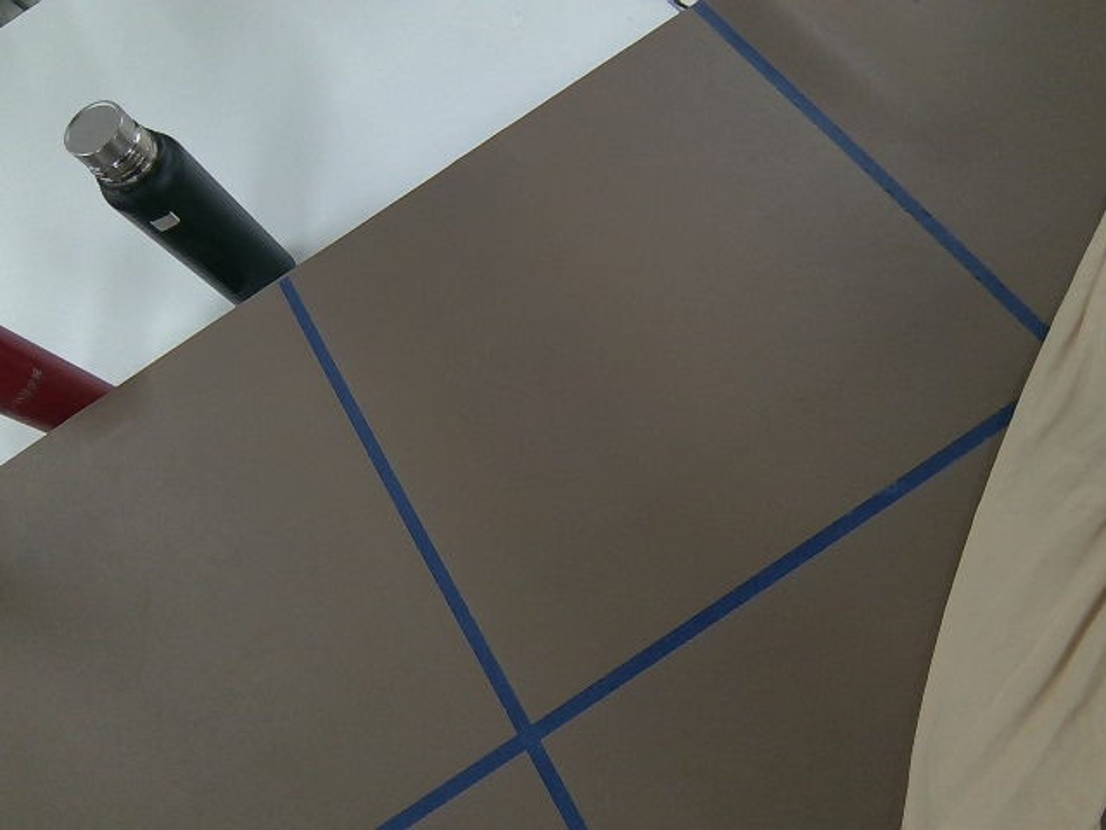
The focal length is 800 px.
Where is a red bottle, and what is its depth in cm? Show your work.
Position in the image: (35, 389)
Edges: (21, 423), (56, 357)
Span in the image = sqrt((56 - 21)**2 + (423 - 357)**2) = 75 px
True span ~ 6.0 cm
Depth = focal length * true span / span in the image = 800 * 6.0 / 75 = 64.0 cm
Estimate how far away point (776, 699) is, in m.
0.463
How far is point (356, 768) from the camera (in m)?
0.502
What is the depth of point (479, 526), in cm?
53.9
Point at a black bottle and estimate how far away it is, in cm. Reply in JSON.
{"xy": [175, 197], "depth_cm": 61.4}
